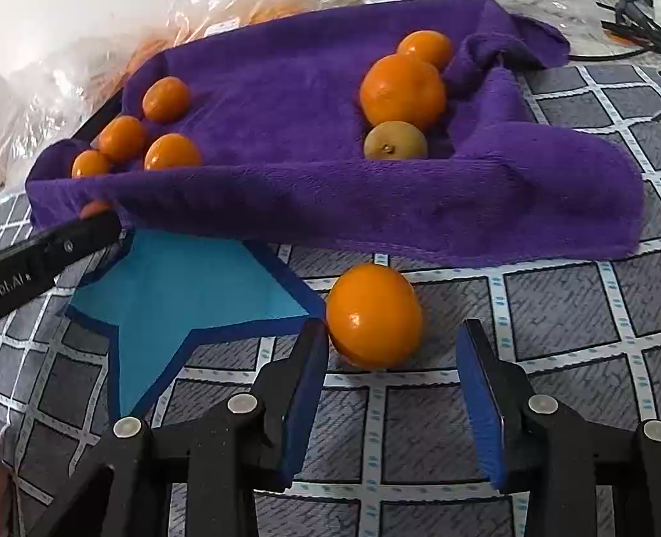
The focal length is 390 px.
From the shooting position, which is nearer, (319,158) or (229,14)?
(319,158)

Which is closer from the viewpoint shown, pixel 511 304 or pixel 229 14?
pixel 511 304

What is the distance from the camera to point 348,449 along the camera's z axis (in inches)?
4.36

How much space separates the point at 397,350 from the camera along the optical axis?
0.108 m

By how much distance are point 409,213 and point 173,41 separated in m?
0.399

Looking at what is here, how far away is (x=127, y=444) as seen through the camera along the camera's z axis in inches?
2.64

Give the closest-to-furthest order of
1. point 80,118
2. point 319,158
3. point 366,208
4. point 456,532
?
point 456,532
point 366,208
point 319,158
point 80,118

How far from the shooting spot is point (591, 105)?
166 mm

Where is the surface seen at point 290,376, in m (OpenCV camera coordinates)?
(-0.010, 0.026, 0.091)

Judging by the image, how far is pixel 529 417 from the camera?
0.069m

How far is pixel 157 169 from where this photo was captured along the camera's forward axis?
0.562ft

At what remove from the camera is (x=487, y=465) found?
0.071 m

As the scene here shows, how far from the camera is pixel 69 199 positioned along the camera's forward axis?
21.4cm

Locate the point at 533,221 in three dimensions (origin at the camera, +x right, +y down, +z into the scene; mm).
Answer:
(70, -15, 122)

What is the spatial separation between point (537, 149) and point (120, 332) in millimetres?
192

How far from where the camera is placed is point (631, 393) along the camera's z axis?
0.292 feet

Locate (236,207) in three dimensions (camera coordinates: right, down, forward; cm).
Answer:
(-4.0, -2.5, 16.3)

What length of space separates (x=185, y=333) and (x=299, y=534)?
94 mm

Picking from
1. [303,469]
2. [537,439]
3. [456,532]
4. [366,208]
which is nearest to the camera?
[537,439]

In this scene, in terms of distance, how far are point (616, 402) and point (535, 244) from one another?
0.063 m

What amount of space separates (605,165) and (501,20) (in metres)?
0.149

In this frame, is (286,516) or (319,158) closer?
(286,516)

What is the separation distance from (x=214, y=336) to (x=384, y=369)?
0.231 feet
